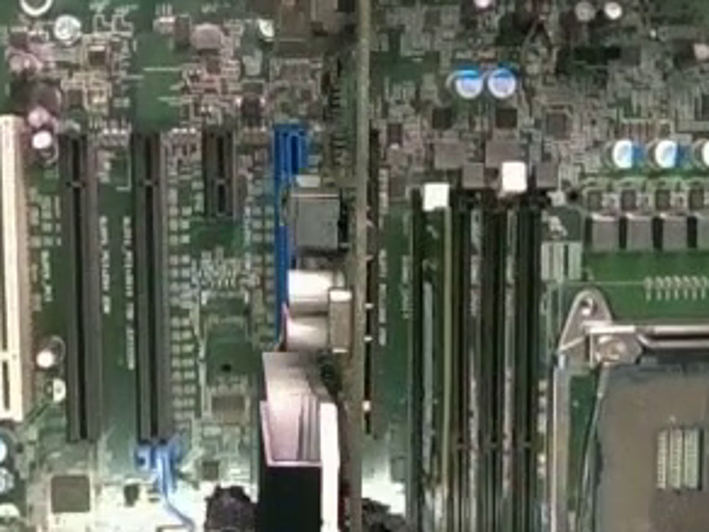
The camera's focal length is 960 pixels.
Input: Figure out the depth difference between pixel column 270, row 105 and the closer gpu near column 302, row 494
Tell me briefly.
Output: Around 143 millimeters, I think.
Input: Checking: how far is the gpu near column 302, row 494 from pixel column 270, row 105? Tell me briefly.
Output: Looks like 164 millimeters.
Input: Pixel column 542, row 200 and the empty processor socket near column 685, row 457: distance? Answer in a sentence.
Output: That's roughly 94 millimeters.
Input: Pixel column 375, row 358 — depth? Tell me briefly.
Output: Depth: 287 millimeters.
Input: How far off is the empty processor socket near column 685, row 457 from whoever took this picture? Answer in a sentence.
Output: That's 301 millimeters.
Input: What's the z-distance of pixel column 256, row 248 from the camera? Answer in a sentence.
Output: The depth is 280 millimeters.
Input: In this picture, how far from the camera is pixel column 105, row 482? Answer in a sentence.
Output: Its depth is about 281 millimeters.
